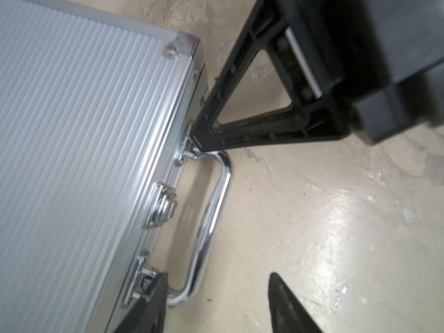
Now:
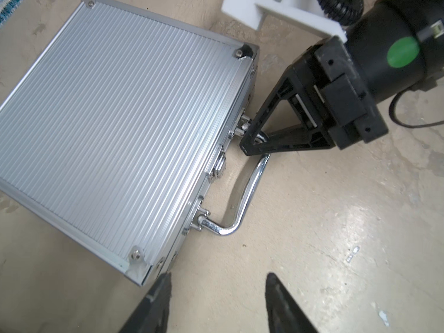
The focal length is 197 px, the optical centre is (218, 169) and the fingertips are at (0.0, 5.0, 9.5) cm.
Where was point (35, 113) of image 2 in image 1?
out of view
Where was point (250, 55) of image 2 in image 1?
[186, 52]
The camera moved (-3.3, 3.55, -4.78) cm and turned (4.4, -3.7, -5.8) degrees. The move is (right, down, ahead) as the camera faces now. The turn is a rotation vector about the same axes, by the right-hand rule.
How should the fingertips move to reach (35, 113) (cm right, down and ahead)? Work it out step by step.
Match in image 1: out of view, so can't triangulate
Depth by eye: about 18.0 cm
Right of the camera: about -16.8 cm
Down from the camera: about -4.8 cm
Offset = (right, down, depth) - fingertips = (-16.8, -4.8, 18.0) - (0.0, 5.0, 9.5) = (-16.8, -9.8, 8.5) cm
Would the fingertips close on that exact spot? no
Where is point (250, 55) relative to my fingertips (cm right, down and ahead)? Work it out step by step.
Match in image 1: (186, 52)
Lens distortion: small
With the camera's turn undone = (186, 52) rotated by (-4.4, 3.7, 5.8) degrees = (211, 70)
Parallax in x = 211 - 250 = -39 px
Pixels from centre = 211 - 218 = -7 px
Depth = (focal length * move right - pixels from centre * move ahead) / parallax = (197 * (-3.3) - (-7) * (-4.78)) / (-39) = (-650.1 - 33.46) / (-39) = -683.56 / (-39) = 17.5 cm
Right of the camera: about 2.8 cm
Down from the camera: about -9.5 cm
Offset = (right, down, depth) - fingertips = (2.8, -9.5, 17.5) - (0.0, 5.0, 9.5) = (2.8, -14.5, 8.0) cm
Would the fingertips close on that exact spot? no
